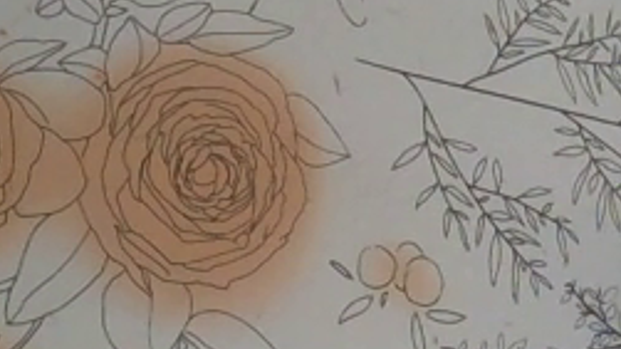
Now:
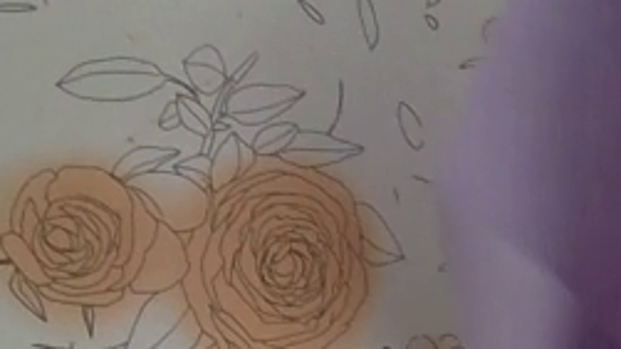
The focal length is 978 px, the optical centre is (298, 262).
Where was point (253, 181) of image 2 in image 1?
[159, 75]
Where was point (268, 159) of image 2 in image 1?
[176, 48]
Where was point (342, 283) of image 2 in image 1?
[276, 190]
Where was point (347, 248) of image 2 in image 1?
[280, 149]
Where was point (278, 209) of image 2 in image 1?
[192, 106]
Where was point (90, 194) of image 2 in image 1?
out of view
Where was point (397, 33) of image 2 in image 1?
out of view
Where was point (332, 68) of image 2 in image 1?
out of view
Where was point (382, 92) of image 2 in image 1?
out of view
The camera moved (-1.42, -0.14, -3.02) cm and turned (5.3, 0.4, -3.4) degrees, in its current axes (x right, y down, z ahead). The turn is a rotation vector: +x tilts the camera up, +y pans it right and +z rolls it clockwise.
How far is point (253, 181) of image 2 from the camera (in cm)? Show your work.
Same point in image 1: (159, 75)
Lens distortion: small
Without the rotation = (159, 75) rotated by (-5.3, -0.4, 3.4) degrees = (162, 159)
Disparity in x = 162 - 253 = -91 px
Pixels from centre = 162 - 298 = -136 px
Depth = (focal length · move right - pixels from centre · move ahead) / disparity = (978 · (-1.42) - (-136) · (-3.02)) / (-91) = (-1388.76 - 410.72) / (-91) = -1799.48 / (-91) = 19.8 cm
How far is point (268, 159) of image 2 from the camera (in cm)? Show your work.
Same point in image 1: (176, 48)
Lens distortion: small
Without the rotation = (176, 48) rotated by (-5.3, -0.4, 3.4) degrees = (181, 134)
Disparity in x = 181 - 268 = -87 px
Pixels from centre = 181 - 298 = -117 px
Depth = (focal length · move right - pixels from centre · move ahead) / disparity = (978 · (-1.42) - (-117) · (-3.02)) / (-87) = (-1388.76 - 353.34) / (-87) = -1742.1 / (-87) = 20.0 cm
